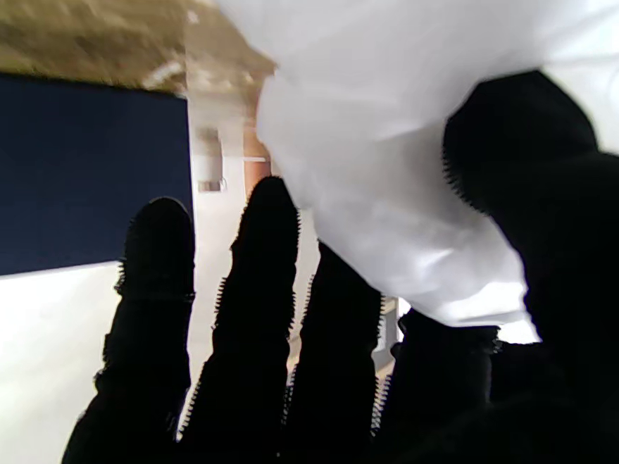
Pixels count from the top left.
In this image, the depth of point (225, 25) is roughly 4.2in.
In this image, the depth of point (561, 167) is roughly 2.4in.
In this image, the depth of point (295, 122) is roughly 3.5in.
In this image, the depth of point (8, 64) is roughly 5.2in.
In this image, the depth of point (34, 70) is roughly 5.6in.
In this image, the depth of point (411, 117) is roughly 3.3in.
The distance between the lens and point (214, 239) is 26.7in.
